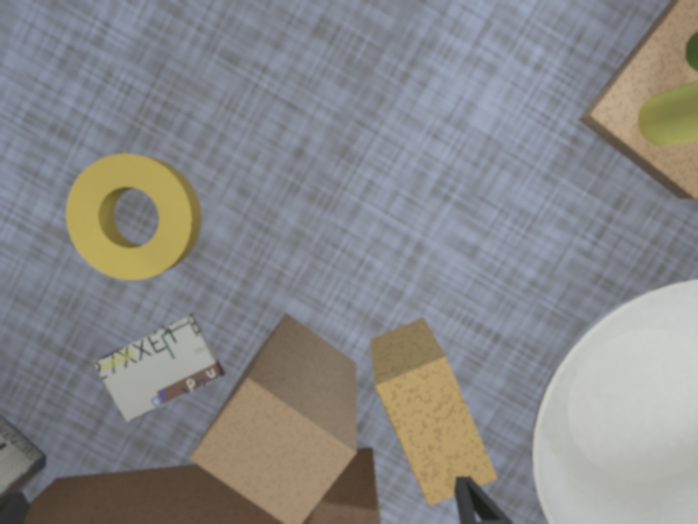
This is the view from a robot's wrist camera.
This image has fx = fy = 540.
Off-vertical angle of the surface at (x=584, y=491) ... 40°
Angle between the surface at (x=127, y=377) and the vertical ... 90°
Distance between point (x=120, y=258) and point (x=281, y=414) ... 6 in
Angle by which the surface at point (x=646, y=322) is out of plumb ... 44°
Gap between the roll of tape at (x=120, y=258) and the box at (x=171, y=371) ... 1 in
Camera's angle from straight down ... 7°
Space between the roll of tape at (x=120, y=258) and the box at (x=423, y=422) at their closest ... 4 in
